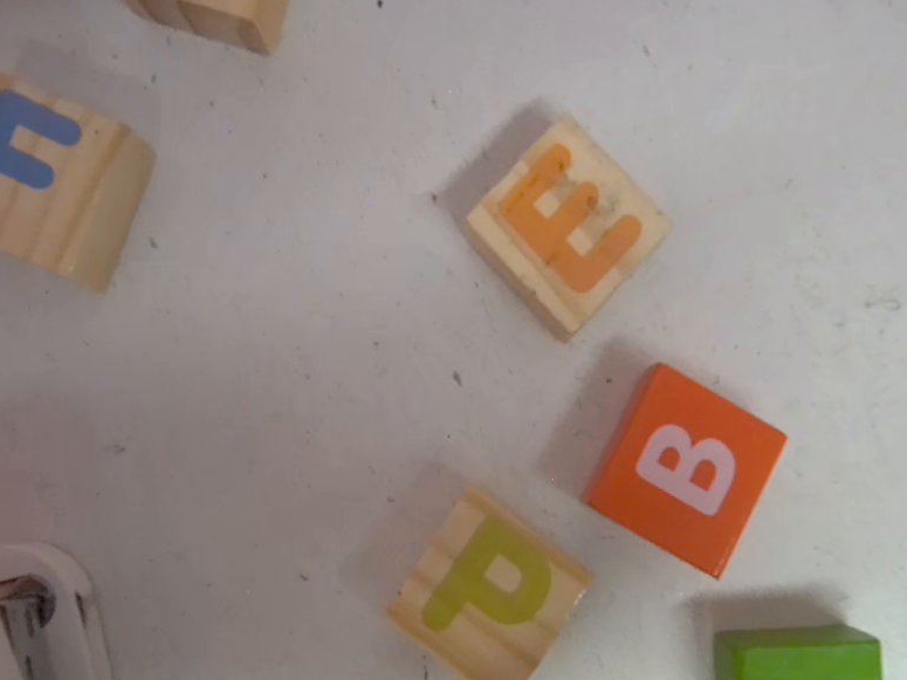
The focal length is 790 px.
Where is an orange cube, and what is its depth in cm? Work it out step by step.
Location: (693, 457)
Edge pixels: (648, 538), (726, 399)
Size in the image = √((726 - 648)² + (538 - 399)²) = 159 px
Real size ≈ 3.0 cm
Depth = focal length × real size / size in the image = 790 × 3.0 / 159 = 14.9 cm
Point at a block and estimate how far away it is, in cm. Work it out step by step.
Location: (489, 593)
Edge pixels: (427, 551), (553, 642)
Size in the image = √((553 - 427)² + (642 - 551)²) = 155 px
Real size ≈ 2.9 cm
Depth = focal length × real size / size in the image = 790 × 2.9 / 155 = 14.8 cm
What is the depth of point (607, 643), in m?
0.166
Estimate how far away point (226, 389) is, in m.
0.164
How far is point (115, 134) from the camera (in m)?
0.150
